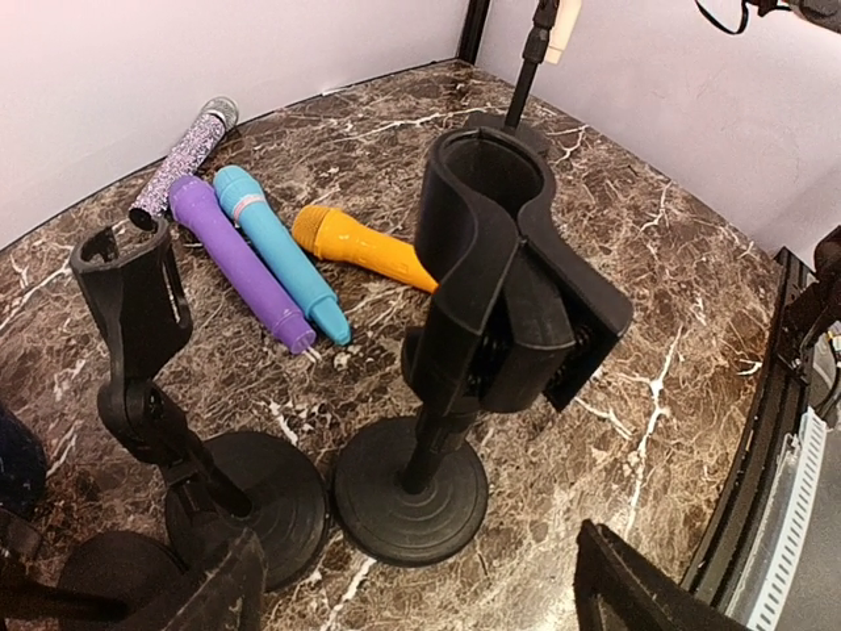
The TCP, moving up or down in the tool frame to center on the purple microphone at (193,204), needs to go 3 centimetres up.
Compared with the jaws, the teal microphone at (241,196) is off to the left.
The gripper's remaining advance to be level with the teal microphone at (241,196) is 35 centimetres.
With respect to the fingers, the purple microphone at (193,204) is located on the left.
